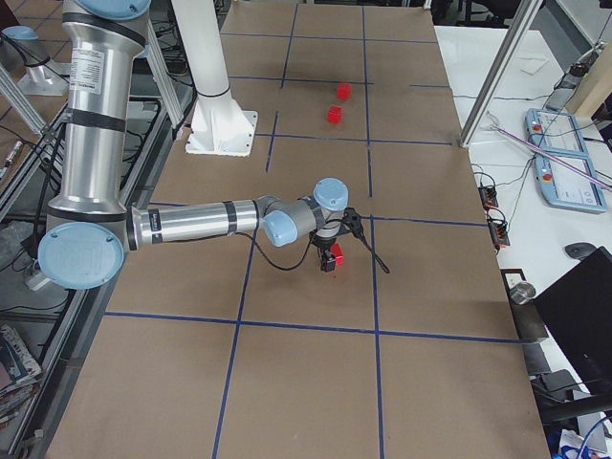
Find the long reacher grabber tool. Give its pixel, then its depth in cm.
(516, 138), 162.0 cm
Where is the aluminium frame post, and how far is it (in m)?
(523, 16), 1.023 m
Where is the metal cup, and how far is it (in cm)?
(521, 293), 108.6 cm
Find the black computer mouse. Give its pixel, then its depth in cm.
(579, 251), 125.9 cm
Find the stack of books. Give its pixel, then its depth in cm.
(26, 376), 154.4 cm
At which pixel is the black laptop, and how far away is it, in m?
(577, 309), 0.858 m
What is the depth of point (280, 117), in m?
1.557
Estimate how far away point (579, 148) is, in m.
1.545
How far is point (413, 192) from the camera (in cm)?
130.9
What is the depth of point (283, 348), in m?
0.982
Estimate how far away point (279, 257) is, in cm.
114.4
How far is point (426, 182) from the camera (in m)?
1.341
